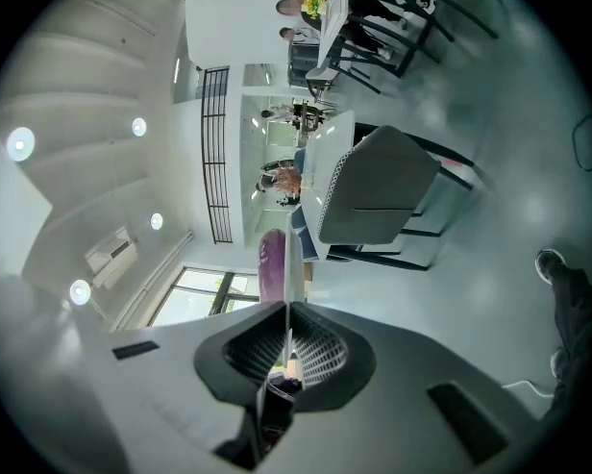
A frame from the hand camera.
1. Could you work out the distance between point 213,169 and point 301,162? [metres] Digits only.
4.0
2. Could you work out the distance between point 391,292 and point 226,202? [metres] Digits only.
5.2
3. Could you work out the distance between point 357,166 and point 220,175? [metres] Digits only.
5.1
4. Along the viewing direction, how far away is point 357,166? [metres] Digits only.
0.3
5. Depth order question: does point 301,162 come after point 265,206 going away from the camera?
nope
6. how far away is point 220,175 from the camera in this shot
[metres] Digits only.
4.3
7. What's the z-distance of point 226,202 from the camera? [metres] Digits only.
4.8
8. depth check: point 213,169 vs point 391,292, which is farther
point 213,169
